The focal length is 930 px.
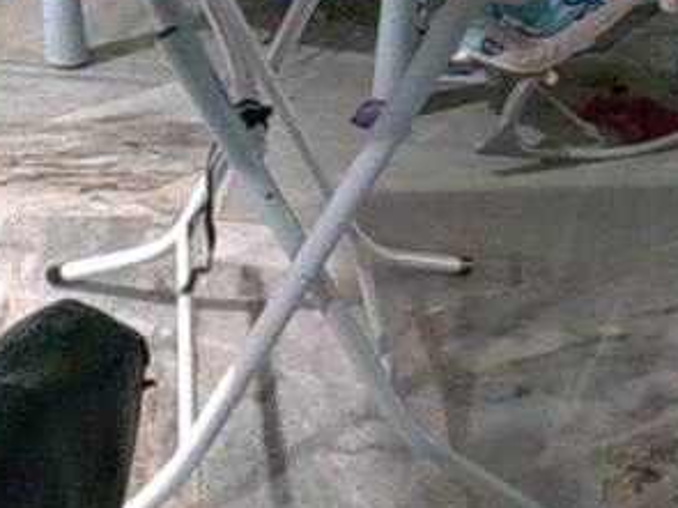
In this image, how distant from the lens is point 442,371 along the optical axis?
3.901ft

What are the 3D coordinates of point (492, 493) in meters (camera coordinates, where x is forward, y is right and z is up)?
(0.983, 0.163, -0.256)

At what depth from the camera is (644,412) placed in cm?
114.3

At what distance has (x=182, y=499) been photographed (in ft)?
3.291

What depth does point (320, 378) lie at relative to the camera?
116.7cm

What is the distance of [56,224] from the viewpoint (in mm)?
1402

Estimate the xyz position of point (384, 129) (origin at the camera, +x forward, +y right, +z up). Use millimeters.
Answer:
(696, 33, 89)

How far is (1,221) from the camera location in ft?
4.602

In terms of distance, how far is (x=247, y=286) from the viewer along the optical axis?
1.302 metres

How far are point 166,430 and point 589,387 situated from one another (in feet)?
1.723

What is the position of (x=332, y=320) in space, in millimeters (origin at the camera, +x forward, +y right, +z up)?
(833, -7, -60)

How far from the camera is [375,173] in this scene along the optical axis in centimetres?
71.3

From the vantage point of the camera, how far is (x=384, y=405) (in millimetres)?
910
